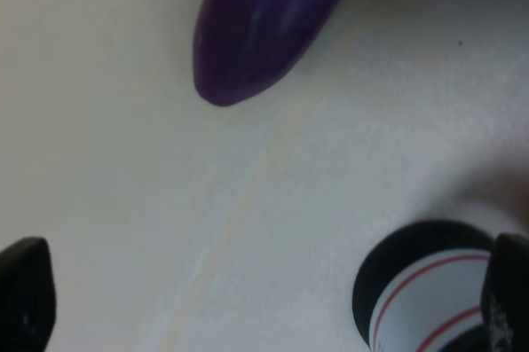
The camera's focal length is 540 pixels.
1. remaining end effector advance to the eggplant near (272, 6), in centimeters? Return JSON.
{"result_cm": 11.8}
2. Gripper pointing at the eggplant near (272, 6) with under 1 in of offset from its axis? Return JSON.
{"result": false}
